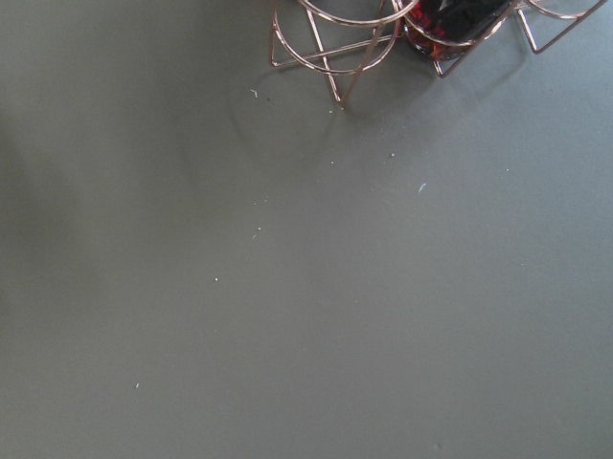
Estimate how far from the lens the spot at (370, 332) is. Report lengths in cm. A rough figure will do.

About 34 cm

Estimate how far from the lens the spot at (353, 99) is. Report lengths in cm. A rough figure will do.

About 36 cm

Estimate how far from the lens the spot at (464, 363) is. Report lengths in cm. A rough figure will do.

About 35 cm

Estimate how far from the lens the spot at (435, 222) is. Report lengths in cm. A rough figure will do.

About 36 cm

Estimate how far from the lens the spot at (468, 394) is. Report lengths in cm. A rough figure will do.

About 35 cm

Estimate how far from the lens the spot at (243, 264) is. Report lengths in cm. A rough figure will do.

About 34 cm

